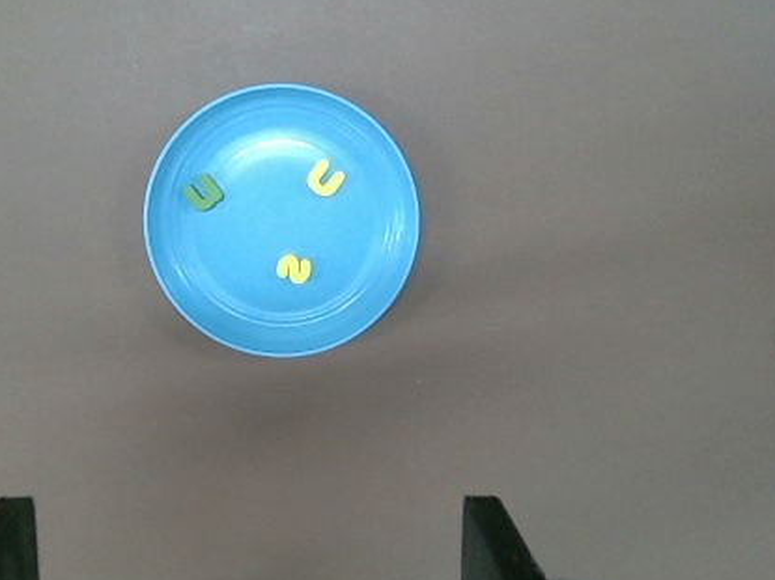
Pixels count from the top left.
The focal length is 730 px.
How wide does the blue plate measure?
=> 19.7 cm
Give me the depth of the blue plate.
=> 53.9 cm
